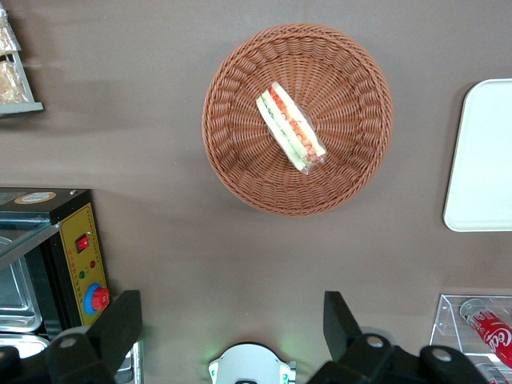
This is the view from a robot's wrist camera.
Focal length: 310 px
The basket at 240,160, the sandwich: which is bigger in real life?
The basket.
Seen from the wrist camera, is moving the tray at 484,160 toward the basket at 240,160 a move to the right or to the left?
Left.
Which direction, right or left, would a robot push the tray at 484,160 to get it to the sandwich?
Left.
